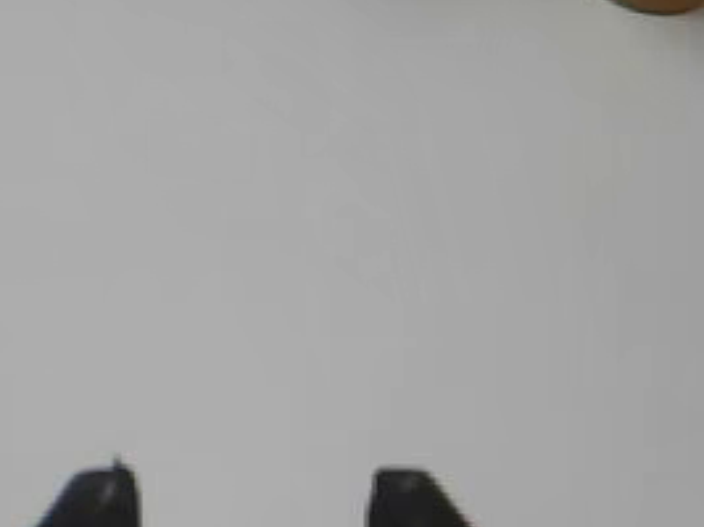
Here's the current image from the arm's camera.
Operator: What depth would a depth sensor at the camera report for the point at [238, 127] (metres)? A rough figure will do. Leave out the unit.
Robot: 0.44
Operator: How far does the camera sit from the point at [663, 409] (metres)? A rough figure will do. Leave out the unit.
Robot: 0.38
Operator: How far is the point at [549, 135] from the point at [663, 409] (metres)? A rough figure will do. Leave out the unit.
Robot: 0.11
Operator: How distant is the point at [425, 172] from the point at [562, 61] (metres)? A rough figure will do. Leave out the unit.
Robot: 0.07
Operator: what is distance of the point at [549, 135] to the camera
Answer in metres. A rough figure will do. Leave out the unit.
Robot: 0.44
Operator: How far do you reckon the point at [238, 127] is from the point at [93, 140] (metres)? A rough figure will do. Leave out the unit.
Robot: 0.05
